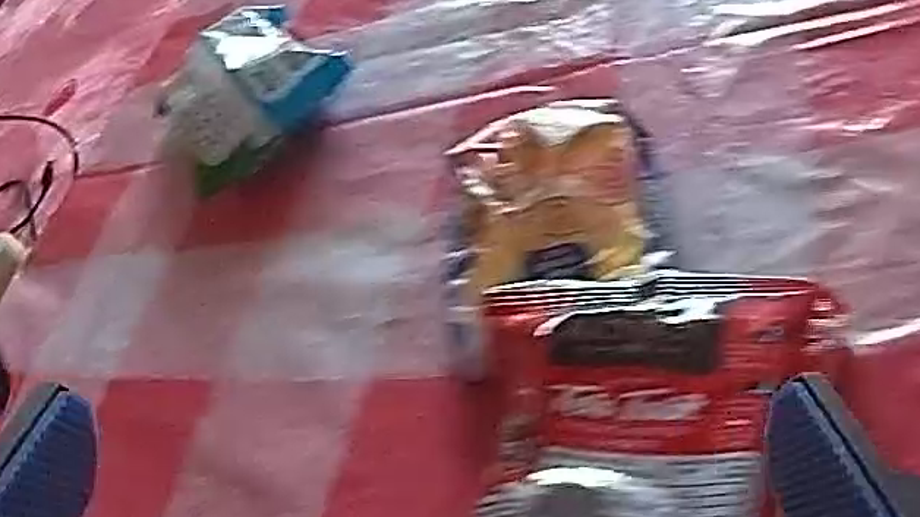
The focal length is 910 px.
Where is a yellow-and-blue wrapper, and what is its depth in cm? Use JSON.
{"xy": [551, 202], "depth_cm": 22.4}
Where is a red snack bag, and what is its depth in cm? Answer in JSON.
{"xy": [610, 497], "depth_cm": 15.0}
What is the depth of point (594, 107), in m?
0.244
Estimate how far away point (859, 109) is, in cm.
20.9
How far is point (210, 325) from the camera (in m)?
0.284
